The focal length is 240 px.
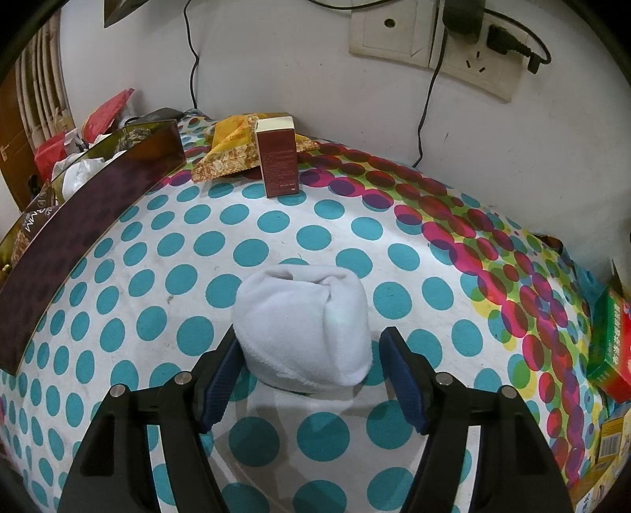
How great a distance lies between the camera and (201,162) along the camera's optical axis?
0.602ft

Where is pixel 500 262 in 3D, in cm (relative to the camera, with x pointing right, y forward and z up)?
(15.7, 16.2, 0.5)

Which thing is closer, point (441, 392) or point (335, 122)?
point (441, 392)

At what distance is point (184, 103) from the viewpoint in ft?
1.164

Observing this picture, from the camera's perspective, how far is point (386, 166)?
0.240 m

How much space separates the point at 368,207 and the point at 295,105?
190mm

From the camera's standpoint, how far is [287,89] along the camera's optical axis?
251 mm

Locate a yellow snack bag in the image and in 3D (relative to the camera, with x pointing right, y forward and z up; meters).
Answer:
(233, 146), at (-0.073, 0.188, 0.108)

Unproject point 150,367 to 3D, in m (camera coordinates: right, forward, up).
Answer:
(-0.094, 0.107, -0.057)

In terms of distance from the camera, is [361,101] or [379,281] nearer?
[379,281]

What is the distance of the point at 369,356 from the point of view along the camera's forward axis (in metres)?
0.085

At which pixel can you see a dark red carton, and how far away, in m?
(278, 158), 0.169 m

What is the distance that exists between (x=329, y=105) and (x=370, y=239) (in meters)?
0.190

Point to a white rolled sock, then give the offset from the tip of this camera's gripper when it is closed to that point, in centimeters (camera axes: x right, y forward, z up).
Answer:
[304, 320], offset (-0.5, -4.2, 1.8)

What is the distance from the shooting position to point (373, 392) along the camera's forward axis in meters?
0.107

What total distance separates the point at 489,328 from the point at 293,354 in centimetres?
13.0

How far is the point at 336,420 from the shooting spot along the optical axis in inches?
3.87

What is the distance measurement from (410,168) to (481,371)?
0.715 ft

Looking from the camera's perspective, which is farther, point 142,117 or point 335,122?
point 142,117

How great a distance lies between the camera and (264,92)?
269 mm
